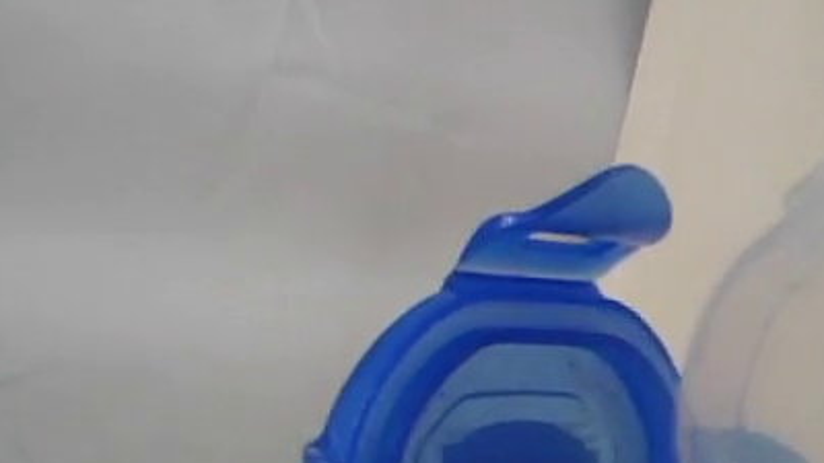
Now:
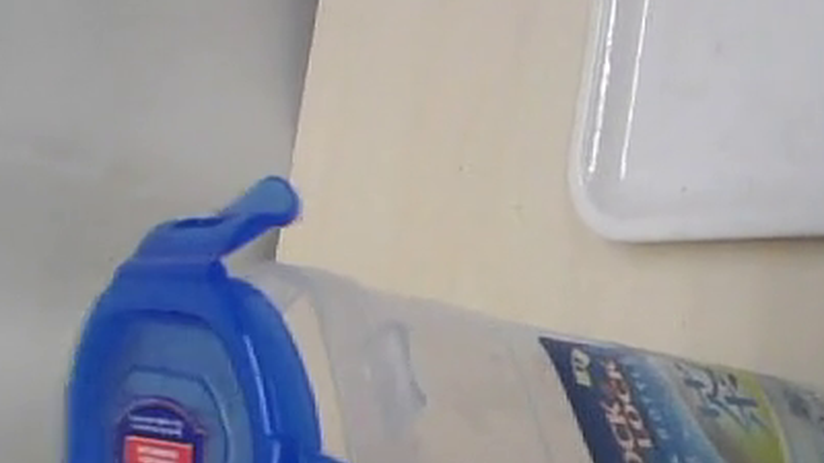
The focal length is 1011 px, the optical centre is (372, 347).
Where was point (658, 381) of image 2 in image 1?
out of view
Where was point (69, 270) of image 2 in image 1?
[385, 225]
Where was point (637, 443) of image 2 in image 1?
out of view
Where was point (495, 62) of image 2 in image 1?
out of view
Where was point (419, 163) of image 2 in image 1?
[811, 112]
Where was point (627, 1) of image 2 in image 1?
out of view
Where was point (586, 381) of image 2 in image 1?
out of view
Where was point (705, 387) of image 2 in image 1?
out of view
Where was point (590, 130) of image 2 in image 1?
out of view
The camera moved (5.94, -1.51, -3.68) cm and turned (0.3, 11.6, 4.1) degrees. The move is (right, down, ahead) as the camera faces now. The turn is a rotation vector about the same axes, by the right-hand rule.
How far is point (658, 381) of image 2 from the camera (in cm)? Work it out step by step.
Match in image 1: out of view, so can't triangulate
Estimated depth ≈ 18.6 cm
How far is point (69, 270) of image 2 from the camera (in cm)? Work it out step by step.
Match in image 1: (385, 225)
Lens distortion: small
Corrected for the turn = (385, 225) rotated by (-0.3, -11.6, -4.1) degrees = (169, 235)
Disparity in x = 169 − 69 = 100 px
Pixels from centre = 169 − 372 = -203 px
Depth = (focal length × move right − pixels from centre × move ahead) / disparity = (1011 × 5.94 − (-203) × (-3.68)) / 100 = (6005.34 − 747.04) / 100 = 5258.3 / 100 = 52.6 cm
